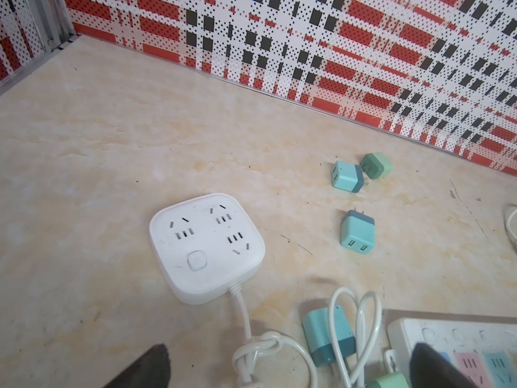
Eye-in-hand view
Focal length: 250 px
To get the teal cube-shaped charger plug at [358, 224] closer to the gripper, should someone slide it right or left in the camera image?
Left.

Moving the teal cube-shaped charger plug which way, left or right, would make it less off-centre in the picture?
Left.

